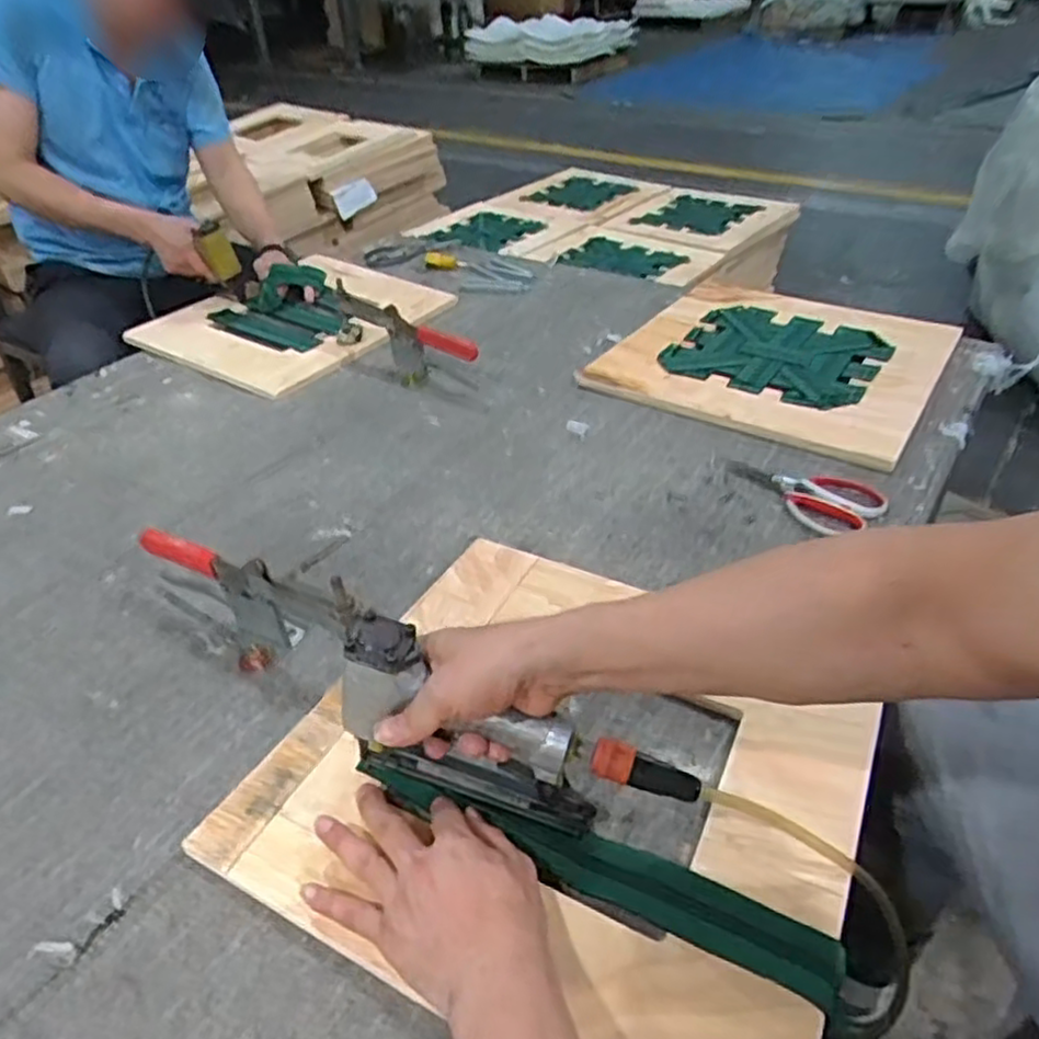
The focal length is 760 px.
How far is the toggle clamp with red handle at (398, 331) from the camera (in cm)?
114.4
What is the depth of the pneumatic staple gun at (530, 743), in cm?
54.3
